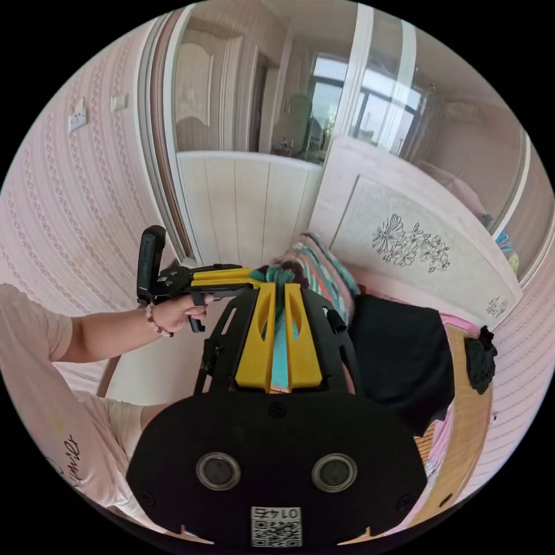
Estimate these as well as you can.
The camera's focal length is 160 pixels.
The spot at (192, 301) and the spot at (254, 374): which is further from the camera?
spot at (192, 301)
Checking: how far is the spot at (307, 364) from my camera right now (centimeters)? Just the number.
6.5
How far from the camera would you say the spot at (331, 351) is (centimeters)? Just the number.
6.9
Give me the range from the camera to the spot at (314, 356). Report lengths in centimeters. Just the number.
6.8
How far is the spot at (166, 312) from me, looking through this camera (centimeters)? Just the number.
23.0
